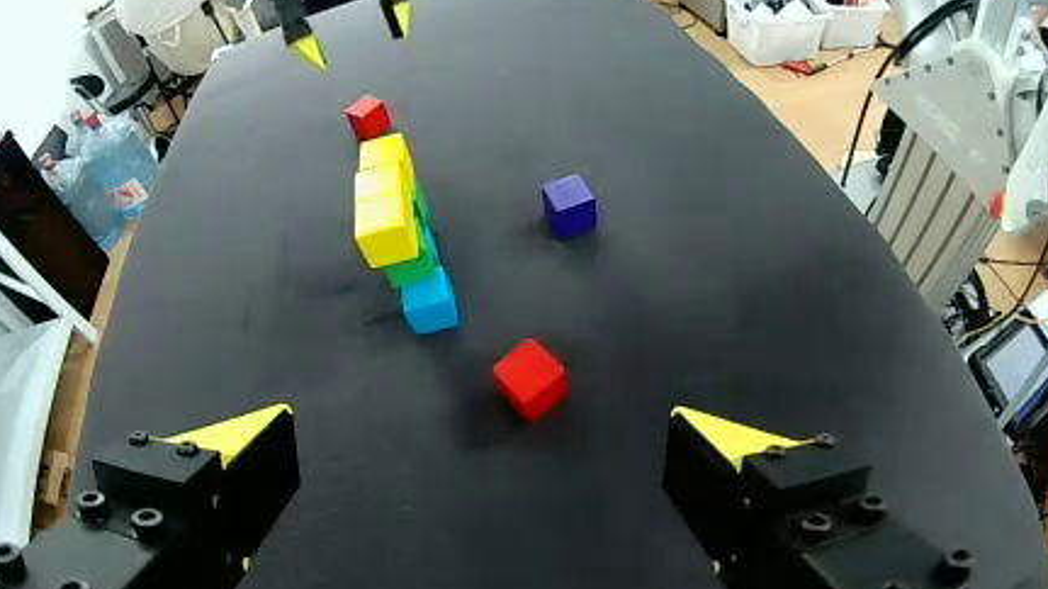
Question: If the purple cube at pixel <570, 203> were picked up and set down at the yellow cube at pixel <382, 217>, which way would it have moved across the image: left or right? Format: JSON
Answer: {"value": "left"}

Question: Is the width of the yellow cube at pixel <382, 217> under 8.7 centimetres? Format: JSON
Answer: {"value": true}

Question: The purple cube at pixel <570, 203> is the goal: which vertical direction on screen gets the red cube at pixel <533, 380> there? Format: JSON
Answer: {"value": "up"}

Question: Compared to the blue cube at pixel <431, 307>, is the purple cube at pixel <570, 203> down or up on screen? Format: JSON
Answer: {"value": "up"}

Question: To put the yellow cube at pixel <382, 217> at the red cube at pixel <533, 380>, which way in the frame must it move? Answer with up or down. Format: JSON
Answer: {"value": "down"}

